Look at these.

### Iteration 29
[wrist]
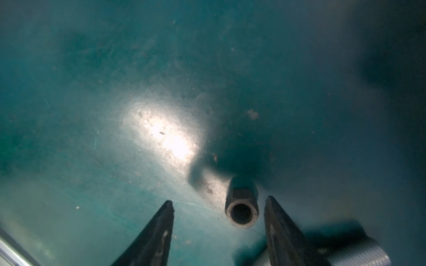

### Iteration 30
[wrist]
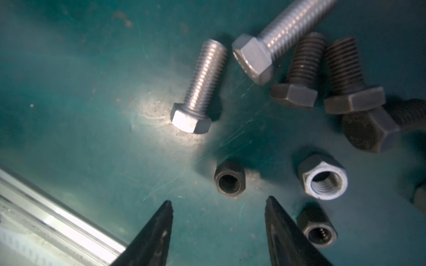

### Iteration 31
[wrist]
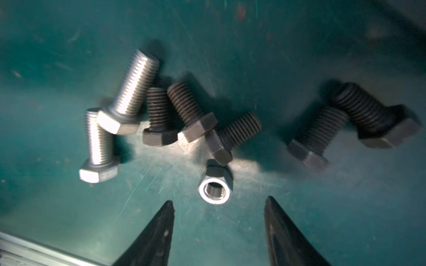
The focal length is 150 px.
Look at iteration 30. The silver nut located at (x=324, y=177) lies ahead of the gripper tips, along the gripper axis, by 0.013 m.
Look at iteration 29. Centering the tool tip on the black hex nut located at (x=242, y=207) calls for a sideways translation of 0.020 m to the right.
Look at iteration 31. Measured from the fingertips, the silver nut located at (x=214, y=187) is 0.021 m away.
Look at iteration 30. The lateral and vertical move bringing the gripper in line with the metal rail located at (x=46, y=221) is 0.202 m to the left and 0.086 m down.
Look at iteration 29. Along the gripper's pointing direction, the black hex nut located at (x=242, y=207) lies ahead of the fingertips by 0.006 m.
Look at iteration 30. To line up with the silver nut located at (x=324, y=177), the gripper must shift right.
